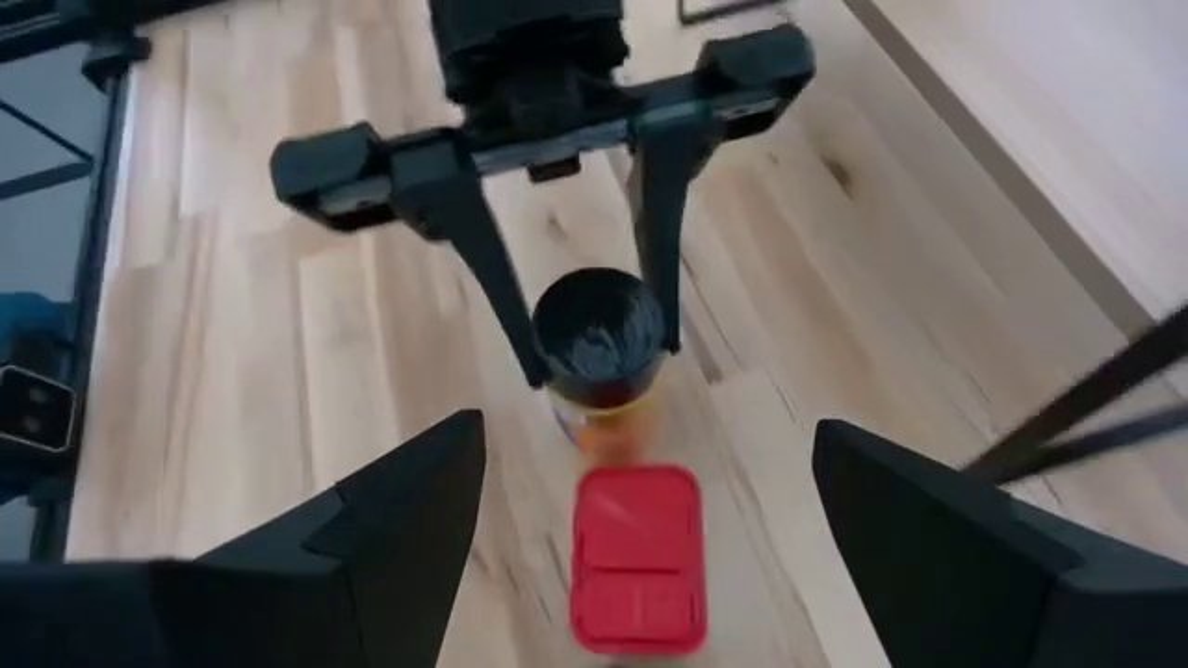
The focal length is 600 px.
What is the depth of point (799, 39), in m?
0.195
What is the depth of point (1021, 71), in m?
0.220
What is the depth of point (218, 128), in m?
0.486
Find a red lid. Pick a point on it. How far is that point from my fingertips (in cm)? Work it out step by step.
Where the fingertips would meet: at (654, 441), depth: about 10.9 cm
Red lid: at (637, 594), depth: about 21.1 cm
Ahead = object depth - fingertip depth = 21.1 - 10.9 = 10.2 cm
Right of the fingertips: about 0.4 cm
Down from the fingertips: about 7.1 cm
Straight-line distance = sqrt(ahead^2 + right^2 + down^2) = sqrt(10.2^2 + 0.4^2 + 7.1^2) = 12.4 cm
